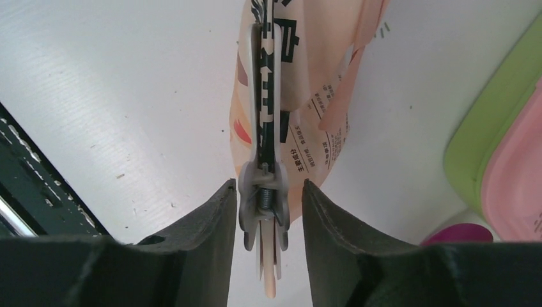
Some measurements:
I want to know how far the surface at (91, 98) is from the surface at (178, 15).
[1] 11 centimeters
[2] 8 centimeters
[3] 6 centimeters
[1]
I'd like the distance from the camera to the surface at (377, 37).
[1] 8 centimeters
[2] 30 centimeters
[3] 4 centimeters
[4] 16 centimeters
[2]
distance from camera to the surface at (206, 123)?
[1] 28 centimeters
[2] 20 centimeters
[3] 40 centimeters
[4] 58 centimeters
[1]
